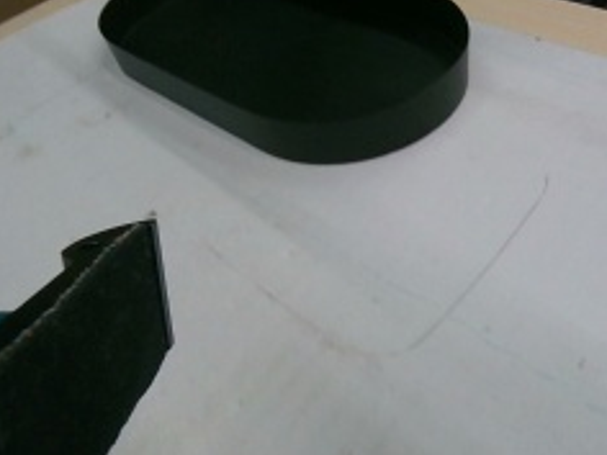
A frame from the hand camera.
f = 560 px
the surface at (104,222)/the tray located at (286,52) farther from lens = the tray located at (286,52)
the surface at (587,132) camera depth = 28 cm
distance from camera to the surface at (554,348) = 21 cm
